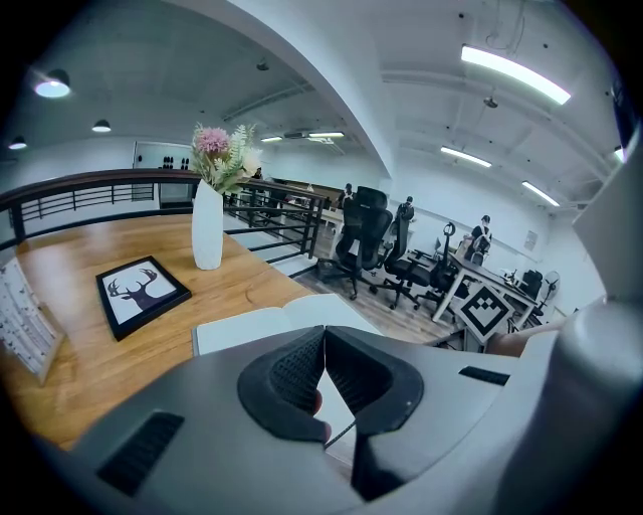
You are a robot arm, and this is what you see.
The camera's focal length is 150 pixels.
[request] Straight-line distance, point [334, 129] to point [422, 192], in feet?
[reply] Around 10.8 feet.
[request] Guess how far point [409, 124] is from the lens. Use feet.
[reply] Around 8.8 feet.
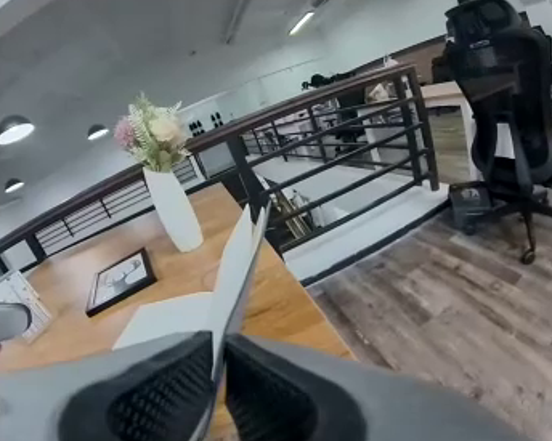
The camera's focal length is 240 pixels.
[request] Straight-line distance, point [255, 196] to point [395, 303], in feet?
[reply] Around 2.9 feet.
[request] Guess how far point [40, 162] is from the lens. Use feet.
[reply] Around 13.3 feet.
